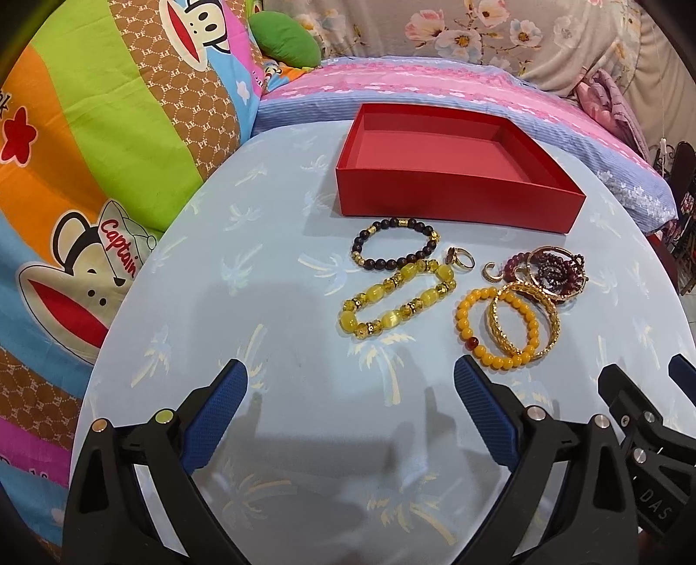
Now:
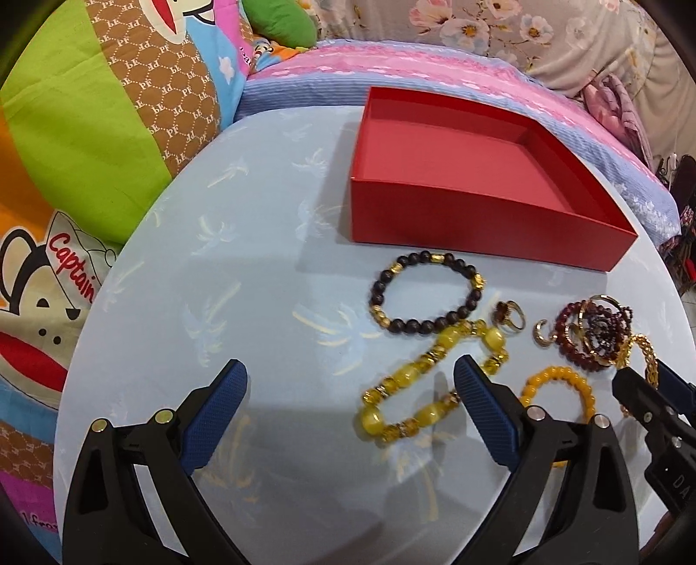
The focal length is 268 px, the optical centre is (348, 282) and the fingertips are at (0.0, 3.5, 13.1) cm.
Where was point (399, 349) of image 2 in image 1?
[371, 278]
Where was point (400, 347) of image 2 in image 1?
[372, 277]
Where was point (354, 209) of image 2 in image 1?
[341, 191]
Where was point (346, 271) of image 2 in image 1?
[337, 233]
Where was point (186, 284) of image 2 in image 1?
[221, 247]
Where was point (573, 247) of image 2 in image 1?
[527, 212]
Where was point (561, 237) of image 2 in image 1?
[516, 203]
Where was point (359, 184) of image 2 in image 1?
[342, 172]
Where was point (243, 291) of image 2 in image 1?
[264, 249]
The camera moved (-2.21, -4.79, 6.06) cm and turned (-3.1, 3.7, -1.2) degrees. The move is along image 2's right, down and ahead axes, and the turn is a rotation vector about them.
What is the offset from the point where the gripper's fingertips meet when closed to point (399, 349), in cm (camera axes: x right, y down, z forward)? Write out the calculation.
Same point in image 1: (371, 278)
Lens distortion: small
Corrected for the turn = (371, 278) rotated by (3.1, -3.7, 1.2) degrees = (354, 264)
Disparity in y = 264 - 349 = -85 px
Pixels from centre = 264 - 282 = -18 px
Depth = (focal length · move down - pixels from centre · move ahead) / disparity = (268 · (-4.79) - (-18) · 6.06) / (-85) = (-1283.72 - (-109.08)) / (-85) = -1174.64 / (-85) = 13.8 cm
Right of the camera ≈ 2.7 cm
Down from the camera ≈ 3.6 cm
Offset = (right, down, depth) - fingertips = (2.7, 3.6, 13.8) - (0.0, 3.5, 13.1) = (2.7, 0.1, 0.7) cm
Between the fingers? maybe
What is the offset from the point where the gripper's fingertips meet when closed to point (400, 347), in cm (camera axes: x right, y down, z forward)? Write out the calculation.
Same point in image 1: (372, 277)
Lens distortion: small
Corrected for the turn = (372, 277) rotated by (3.1, -3.7, 1.2) degrees = (355, 263)
Disparity in y = 263 - 347 = -84 px
Pixels from centre = 263 - 282 = -19 px
Depth = (focal length · move down - pixels from centre · move ahead) / disparity = (268 · (-4.79) - (-19) · 6.06) / (-84) = (-1283.72 - (-115.14)) / (-84) = -1168.58 / (-84) = 13.9 cm
Right of the camera ≈ 2.8 cm
Down from the camera ≈ 3.5 cm
Offset = (right, down, depth) - fingertips = (2.8, 3.5, 13.9) - (0.0, 3.5, 13.1) = (2.8, 0.0, 0.8) cm
Between the fingers? maybe
